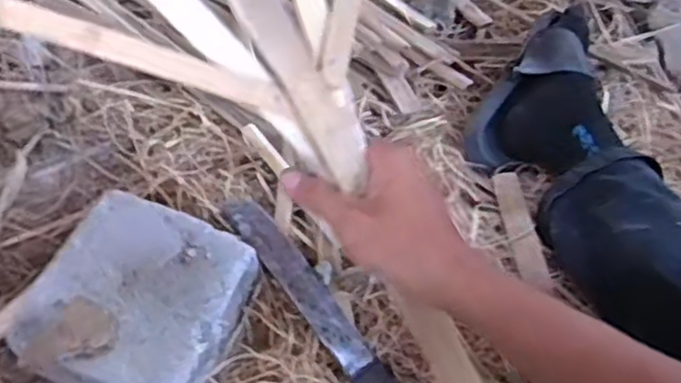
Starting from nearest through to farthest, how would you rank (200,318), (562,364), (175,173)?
(562,364), (200,318), (175,173)

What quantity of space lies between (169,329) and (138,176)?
25.0cm

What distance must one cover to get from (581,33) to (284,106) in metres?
0.661

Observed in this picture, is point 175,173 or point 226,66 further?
point 175,173

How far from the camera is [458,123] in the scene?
99.9 centimetres

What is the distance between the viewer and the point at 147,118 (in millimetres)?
1019

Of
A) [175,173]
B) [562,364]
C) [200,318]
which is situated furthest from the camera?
[175,173]

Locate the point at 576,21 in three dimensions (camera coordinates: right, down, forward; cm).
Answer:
(31.8, -23.1, 100.2)

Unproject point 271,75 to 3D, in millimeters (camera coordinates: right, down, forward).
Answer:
(-45, -75, 472)

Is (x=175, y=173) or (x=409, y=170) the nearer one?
(x=409, y=170)

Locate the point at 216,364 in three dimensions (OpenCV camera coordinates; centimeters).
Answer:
(-13.3, 18.1, 81.5)

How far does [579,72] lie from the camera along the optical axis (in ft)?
3.190

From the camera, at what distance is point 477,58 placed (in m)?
1.085

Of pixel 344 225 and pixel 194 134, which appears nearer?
pixel 344 225

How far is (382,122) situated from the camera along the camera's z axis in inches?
38.94

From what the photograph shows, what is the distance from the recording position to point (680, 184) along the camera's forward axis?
954 mm

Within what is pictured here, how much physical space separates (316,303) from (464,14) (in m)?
0.535

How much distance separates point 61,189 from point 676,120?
0.827m

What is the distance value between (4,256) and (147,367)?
0.280 metres

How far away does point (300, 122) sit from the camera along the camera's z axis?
48.2 centimetres

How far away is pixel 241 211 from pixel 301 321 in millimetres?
154

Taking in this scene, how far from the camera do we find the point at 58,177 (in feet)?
3.247

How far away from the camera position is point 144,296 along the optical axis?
0.799m
